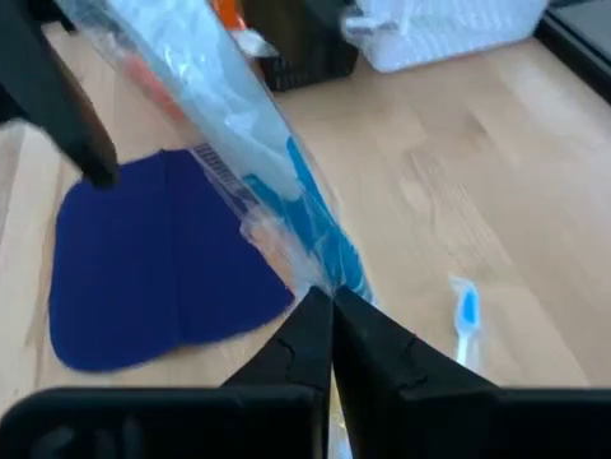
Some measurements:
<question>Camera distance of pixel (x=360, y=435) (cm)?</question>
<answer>7.7 cm.</answer>
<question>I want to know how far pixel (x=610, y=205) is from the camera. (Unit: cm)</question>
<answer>30.6 cm.</answer>
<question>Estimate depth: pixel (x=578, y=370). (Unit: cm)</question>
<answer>24.2 cm.</answer>
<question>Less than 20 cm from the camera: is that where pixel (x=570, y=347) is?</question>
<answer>No.</answer>
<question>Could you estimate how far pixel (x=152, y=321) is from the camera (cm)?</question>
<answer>27.5 cm.</answer>
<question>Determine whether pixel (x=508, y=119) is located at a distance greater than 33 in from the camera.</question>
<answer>No.</answer>
